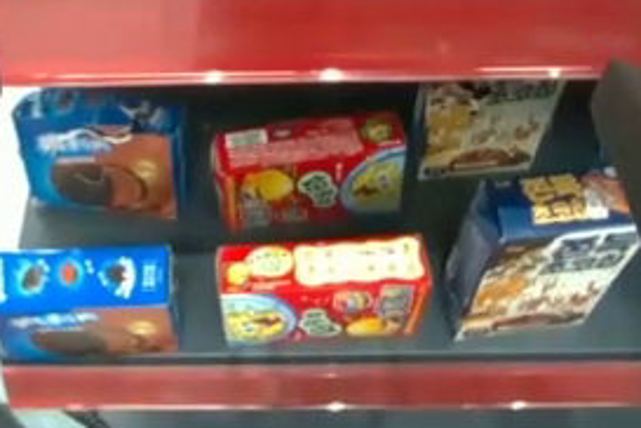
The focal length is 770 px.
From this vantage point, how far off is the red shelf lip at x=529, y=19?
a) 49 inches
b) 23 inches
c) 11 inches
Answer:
c
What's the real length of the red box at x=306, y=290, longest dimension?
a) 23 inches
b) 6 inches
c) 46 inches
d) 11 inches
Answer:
b
